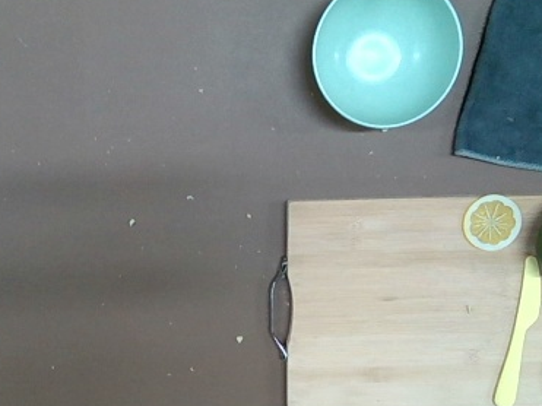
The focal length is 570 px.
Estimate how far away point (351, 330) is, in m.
0.60
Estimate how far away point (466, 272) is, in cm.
58.4
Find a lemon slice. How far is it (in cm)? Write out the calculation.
Position in the image: (493, 221)
Edge pixels: (471, 243), (512, 202)
Size in pixels = √((512 − 471)² + (243 − 202)²) = 58 px
Real size ≈ 5.7 cm
Depth = focal length × real size ÷ size in pixels = 570 × 5.7 ÷ 58 = 56.0 cm
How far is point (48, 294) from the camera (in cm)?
61.3
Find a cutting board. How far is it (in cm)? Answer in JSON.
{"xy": [405, 308], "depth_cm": 59.5}
